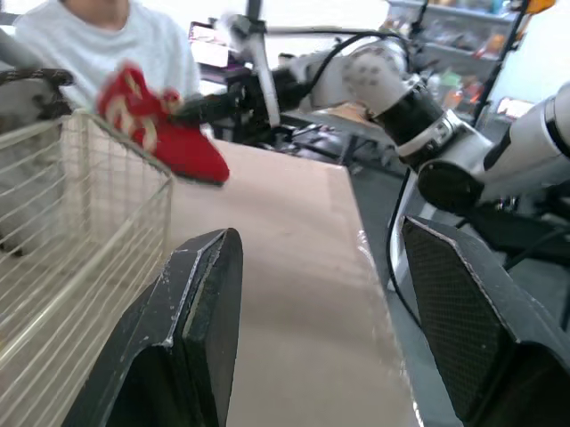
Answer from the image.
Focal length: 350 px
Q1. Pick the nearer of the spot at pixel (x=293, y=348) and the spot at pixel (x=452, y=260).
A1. the spot at pixel (x=452, y=260)

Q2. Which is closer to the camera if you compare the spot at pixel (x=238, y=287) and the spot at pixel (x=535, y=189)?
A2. the spot at pixel (x=238, y=287)

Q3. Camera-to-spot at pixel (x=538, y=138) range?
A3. 11.0 inches

